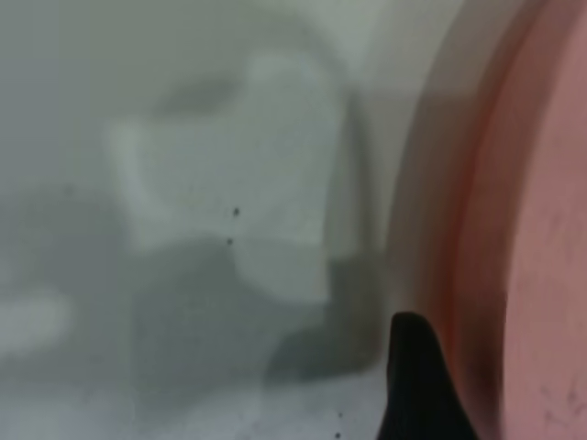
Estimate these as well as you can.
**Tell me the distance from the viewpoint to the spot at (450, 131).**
132 mm.

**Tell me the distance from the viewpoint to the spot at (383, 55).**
119 mm.

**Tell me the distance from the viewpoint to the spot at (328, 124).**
115 mm.

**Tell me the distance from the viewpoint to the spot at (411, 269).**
132 mm.

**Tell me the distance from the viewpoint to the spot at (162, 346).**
104 mm.

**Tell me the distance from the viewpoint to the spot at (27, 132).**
85 mm.

